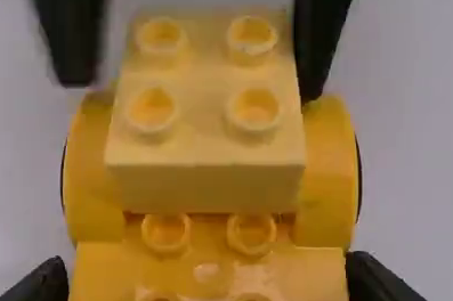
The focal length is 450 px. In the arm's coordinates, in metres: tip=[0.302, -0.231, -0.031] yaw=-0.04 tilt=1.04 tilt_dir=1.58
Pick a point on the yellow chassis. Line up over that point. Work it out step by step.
Yellow chassis: pixel (207, 279)
Going straight down, the gripper lands at: (207, 279)
Offset right in the image ~ 0.001 m
Offset up in the image ~ -0.003 m
Image right, in the arm's axes = (cos(yaw), sin(yaw)) = (cos(-0.04), sin(-0.04)) = (0.999, -0.040)
Image up, in the arm's axes = (-sin(yaw), cos(yaw)) = (0.040, 0.999)
Move = offset right * image right + offset up * image up = 0.001 * (0.999, -0.040) + (-0.003) * (0.040, 0.999) = (0.001, -0.003) m
Target = tip + move = (0.302, -0.231) + (0.001, -0.003) = (0.303, -0.234) m
Length of the move = sqrt(0.001**2 + (-0.003)**2) = 0.003 m
Lined up already (within 0.02 m)? 0.003 < 0.02, so yes
